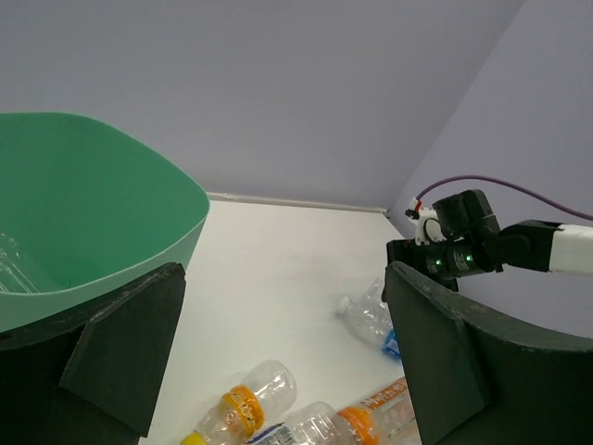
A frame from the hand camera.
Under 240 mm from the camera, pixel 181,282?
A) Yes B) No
A
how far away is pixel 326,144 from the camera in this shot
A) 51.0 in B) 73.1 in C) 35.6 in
C
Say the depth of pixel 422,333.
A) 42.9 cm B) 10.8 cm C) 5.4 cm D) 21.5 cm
B
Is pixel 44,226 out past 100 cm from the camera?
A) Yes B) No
B
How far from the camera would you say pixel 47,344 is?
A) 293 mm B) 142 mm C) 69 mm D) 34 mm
C
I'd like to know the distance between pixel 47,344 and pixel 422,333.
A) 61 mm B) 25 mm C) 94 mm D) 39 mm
C
